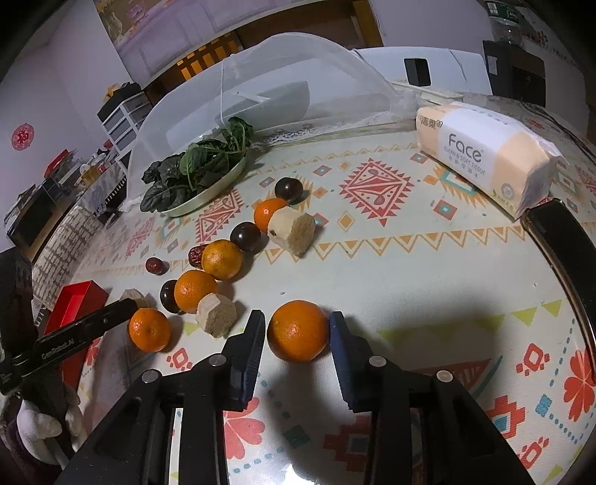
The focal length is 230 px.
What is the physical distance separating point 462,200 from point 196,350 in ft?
0.817

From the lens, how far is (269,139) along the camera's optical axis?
1.095 feet

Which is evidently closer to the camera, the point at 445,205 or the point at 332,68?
the point at 445,205

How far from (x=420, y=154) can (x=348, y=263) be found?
0.557ft

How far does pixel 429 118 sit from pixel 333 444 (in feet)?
0.878

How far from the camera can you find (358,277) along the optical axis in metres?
0.148

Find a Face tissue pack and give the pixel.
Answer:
(481, 157)

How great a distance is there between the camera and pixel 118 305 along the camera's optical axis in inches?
6.21

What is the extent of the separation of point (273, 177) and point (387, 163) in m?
0.139

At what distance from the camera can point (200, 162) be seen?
0.852 ft

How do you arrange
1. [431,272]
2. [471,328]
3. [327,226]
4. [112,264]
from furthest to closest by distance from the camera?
[112,264] > [327,226] > [431,272] > [471,328]

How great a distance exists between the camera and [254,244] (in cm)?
18.9

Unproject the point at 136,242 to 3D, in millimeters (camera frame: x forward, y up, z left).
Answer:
(318, 25, 267)

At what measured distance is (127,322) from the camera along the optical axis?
0.200 meters

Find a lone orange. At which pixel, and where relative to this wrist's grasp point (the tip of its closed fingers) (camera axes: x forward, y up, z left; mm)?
[298, 331], offset (-24, 1, -1)

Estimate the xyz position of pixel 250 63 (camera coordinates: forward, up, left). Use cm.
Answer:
(31.3, 36.9, 8.3)

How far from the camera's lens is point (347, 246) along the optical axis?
0.167 meters

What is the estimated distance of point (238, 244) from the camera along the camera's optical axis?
185mm

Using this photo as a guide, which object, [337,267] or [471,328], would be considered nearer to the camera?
[471,328]
